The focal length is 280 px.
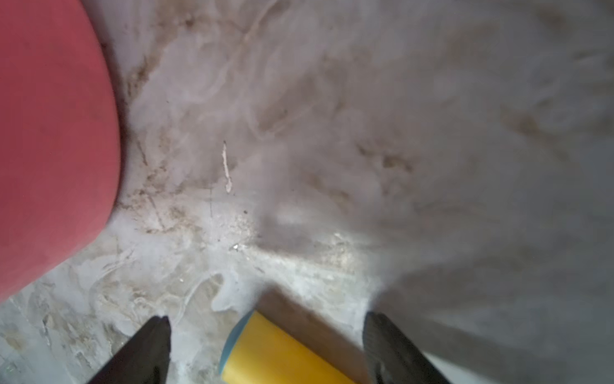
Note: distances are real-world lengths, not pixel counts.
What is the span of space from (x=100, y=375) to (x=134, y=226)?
84mm

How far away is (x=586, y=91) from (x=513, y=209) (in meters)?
0.029

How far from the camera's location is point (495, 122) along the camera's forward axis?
7.6cm

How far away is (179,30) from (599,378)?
159mm

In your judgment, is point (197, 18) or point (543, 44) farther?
point (197, 18)

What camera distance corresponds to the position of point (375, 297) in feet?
0.338

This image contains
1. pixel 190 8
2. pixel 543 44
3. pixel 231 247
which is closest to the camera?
pixel 543 44

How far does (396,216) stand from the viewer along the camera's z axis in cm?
9.1

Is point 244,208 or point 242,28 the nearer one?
point 242,28

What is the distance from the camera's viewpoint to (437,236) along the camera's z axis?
90 mm

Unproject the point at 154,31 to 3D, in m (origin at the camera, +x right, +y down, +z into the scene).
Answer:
(-0.058, -0.057, 0.096)

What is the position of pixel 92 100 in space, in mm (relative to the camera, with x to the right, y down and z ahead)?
(-84, -33, 96)

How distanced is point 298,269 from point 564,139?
8.3 cm

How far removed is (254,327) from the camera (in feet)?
0.368

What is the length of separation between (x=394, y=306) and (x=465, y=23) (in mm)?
81

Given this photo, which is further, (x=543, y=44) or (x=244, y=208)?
(x=244, y=208)

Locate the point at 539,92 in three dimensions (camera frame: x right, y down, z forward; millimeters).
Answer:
(53, -22, 72)

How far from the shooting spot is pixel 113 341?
17.5 centimetres

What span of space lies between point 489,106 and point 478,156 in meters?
0.012

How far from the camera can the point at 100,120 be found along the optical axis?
0.100m

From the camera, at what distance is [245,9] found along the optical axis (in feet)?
0.276

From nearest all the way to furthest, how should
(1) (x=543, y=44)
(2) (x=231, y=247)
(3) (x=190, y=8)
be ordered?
(1) (x=543, y=44) → (3) (x=190, y=8) → (2) (x=231, y=247)

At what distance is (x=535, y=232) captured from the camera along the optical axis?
0.082m
